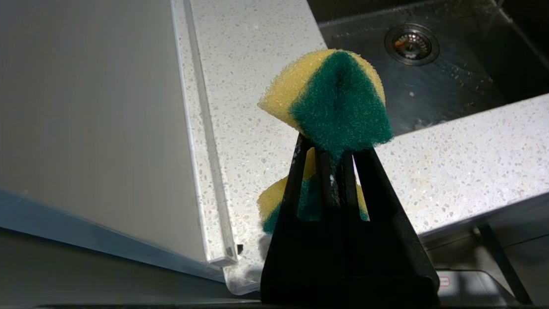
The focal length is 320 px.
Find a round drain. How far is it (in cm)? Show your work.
Pixel: (412, 47)
Edge pixels: (384, 44), (438, 44)
Size in pixels = 438 − 384 = 54 px
Actual size ≈ 11.7 cm
Distance from the camera = focal length × actual size ÷ size in pixels = 320 × 11.7 ÷ 54 = 69.3 cm
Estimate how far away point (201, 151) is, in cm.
32.6
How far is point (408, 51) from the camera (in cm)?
69.1
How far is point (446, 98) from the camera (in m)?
0.633
